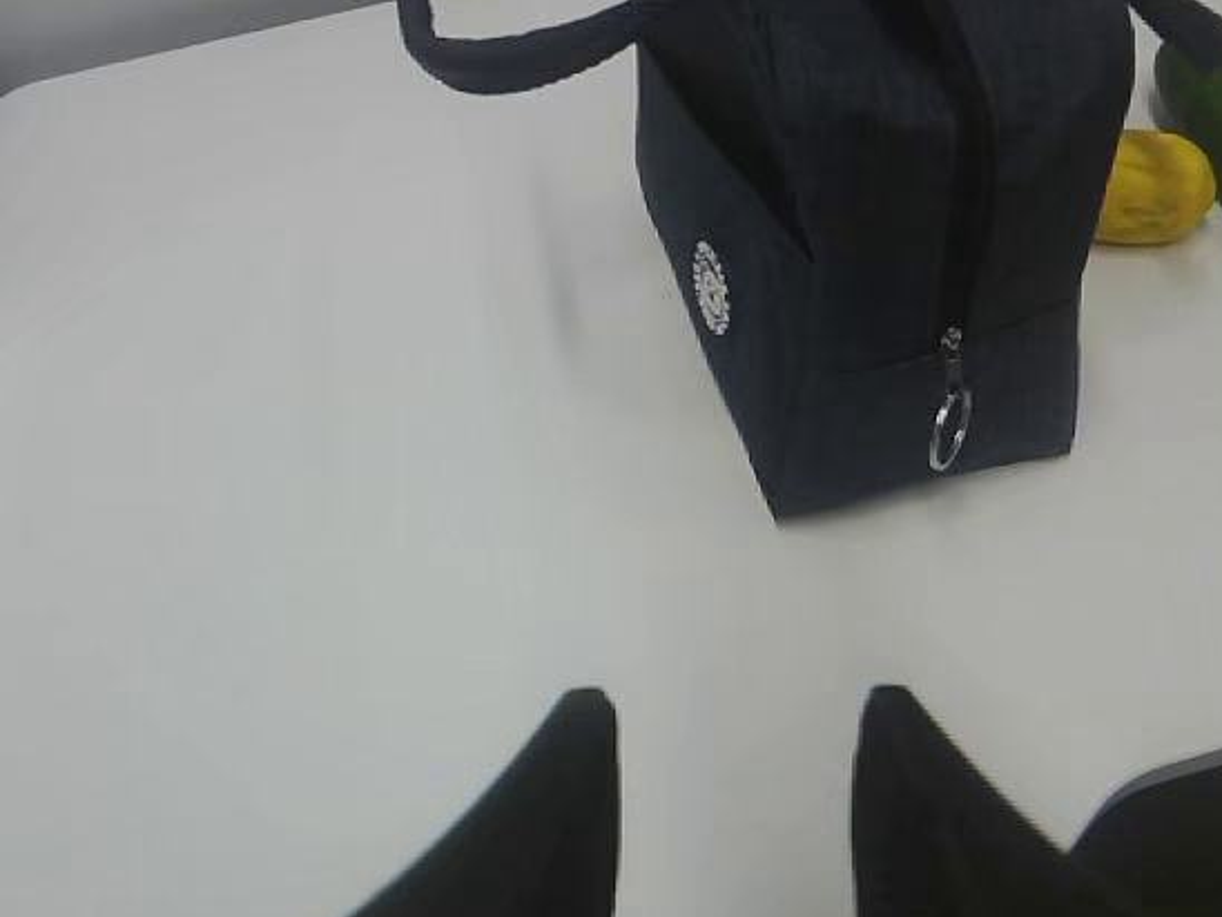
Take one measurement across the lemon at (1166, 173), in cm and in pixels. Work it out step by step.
Actual size ≈ 4.9 cm
Edges: (1150, 247), (1176, 131)
Size in pixels = √((1176 - 1150)² + (247 - 131)²) = 119 px
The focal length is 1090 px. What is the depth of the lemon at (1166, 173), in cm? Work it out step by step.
Distance = focal length × actual size / size in pixels = 1090 × 4.9 / 119 = 44.9 cm
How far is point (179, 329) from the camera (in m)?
0.514
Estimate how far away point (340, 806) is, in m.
0.365
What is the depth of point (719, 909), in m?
0.333
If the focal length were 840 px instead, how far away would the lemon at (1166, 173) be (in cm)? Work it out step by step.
Distance = focal length × actual size / size in pixels = 840 × 4.9 / 119 = 34.6 cm
